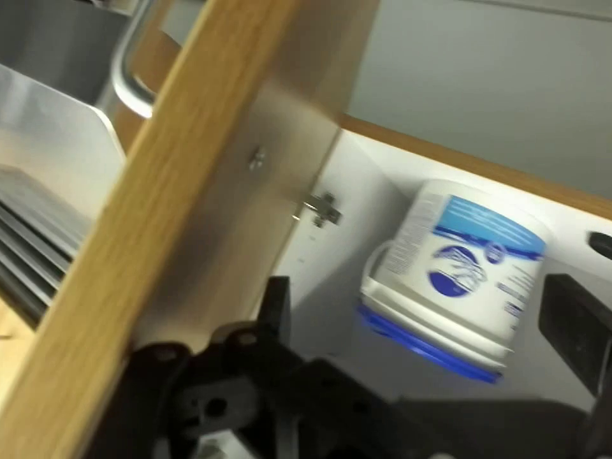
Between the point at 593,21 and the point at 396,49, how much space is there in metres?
0.353

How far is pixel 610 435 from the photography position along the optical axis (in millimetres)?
73

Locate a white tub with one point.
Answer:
(474, 255)

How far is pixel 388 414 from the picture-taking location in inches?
3.21

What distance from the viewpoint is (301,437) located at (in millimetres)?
99

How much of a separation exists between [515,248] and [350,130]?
0.750 ft

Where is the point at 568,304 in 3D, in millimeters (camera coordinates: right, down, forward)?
(79, 23, 138)

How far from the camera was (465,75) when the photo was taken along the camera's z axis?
876 mm

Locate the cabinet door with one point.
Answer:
(167, 185)

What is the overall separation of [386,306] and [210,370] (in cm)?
43.5

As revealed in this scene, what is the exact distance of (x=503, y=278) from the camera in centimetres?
50.5

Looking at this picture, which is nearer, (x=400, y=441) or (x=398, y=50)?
(x=400, y=441)

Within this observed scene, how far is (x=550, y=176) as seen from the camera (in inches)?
29.78

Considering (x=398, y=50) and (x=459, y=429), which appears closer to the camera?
(x=459, y=429)

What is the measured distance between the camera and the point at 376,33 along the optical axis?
3.268 ft

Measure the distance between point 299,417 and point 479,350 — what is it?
18.06 inches

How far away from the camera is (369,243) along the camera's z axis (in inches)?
28.02

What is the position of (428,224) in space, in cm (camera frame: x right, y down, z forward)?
(14.3, -0.6, 53.7)

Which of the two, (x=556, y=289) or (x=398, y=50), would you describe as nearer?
(x=556, y=289)
